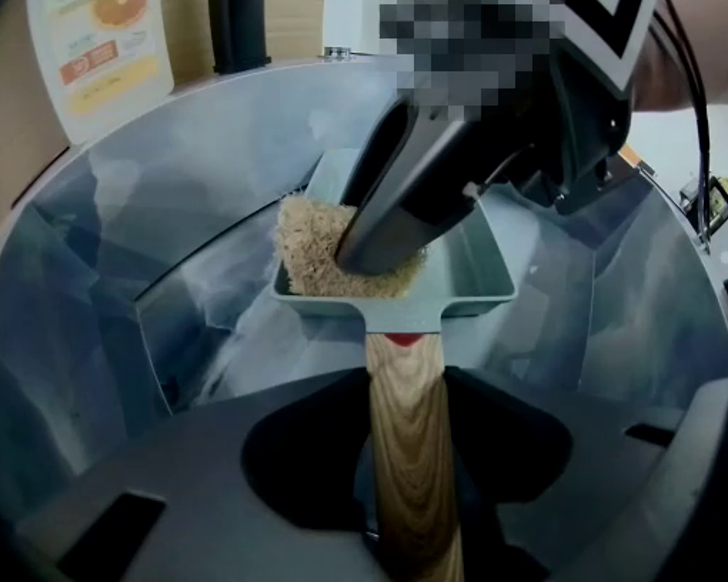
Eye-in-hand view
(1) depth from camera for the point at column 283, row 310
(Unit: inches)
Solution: 6.5 in
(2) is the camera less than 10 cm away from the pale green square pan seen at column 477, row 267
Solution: nope
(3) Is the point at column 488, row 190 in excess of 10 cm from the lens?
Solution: yep
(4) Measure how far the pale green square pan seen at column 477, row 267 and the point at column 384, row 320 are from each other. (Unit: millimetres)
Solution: 108 mm
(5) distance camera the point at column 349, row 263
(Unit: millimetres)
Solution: 114 mm
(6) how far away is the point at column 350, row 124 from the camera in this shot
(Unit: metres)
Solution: 0.216 m
